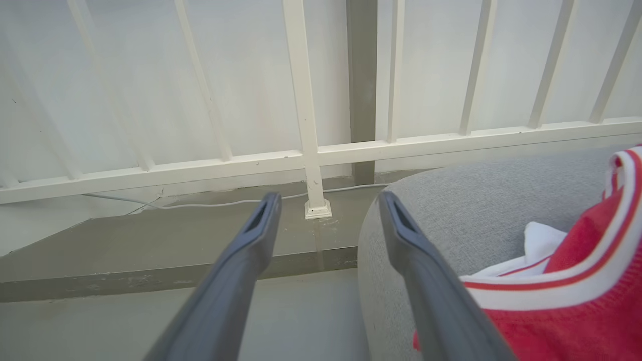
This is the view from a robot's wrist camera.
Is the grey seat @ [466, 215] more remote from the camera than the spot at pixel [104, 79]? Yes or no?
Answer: no
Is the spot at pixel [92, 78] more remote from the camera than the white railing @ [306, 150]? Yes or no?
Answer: yes
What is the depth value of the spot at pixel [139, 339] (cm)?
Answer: 49.5 centimeters
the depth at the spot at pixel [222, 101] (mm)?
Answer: 770 millimeters
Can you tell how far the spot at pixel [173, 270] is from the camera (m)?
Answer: 0.571 meters
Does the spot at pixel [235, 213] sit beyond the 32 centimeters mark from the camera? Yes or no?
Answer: yes
